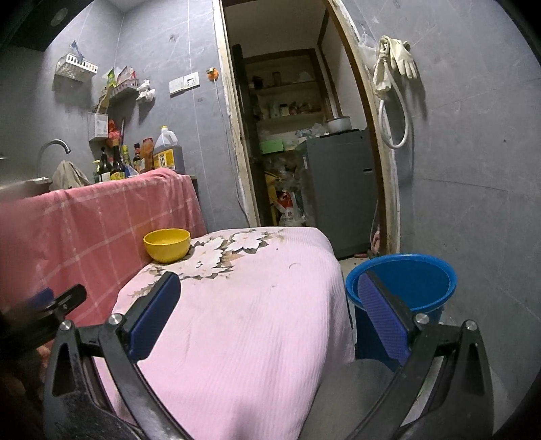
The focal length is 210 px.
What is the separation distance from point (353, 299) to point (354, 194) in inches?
41.16

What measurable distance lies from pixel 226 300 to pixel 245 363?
0.130 meters

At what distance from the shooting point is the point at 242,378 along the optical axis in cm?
16.4

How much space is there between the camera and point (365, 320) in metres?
0.336

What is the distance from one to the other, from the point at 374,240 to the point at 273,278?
3.859 ft

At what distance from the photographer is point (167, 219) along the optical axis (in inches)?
25.33

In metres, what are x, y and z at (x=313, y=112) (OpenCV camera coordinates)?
(0.511, -1.095, 2.001)

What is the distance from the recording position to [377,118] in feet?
2.762

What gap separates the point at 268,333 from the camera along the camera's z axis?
0.227 metres

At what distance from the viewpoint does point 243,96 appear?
5.356ft

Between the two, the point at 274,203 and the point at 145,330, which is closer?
the point at 145,330

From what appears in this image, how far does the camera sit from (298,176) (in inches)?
68.91

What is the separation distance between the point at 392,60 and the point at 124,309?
1177mm

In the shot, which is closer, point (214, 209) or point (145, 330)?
point (145, 330)

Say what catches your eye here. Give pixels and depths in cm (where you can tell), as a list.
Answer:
- red checked cloth (85,230)
- bucket (402,281): 47.1 cm

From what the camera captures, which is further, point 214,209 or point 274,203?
point 274,203

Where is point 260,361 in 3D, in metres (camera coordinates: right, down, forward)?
(-0.006, 0.159, 0.186)

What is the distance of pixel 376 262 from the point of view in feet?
1.631
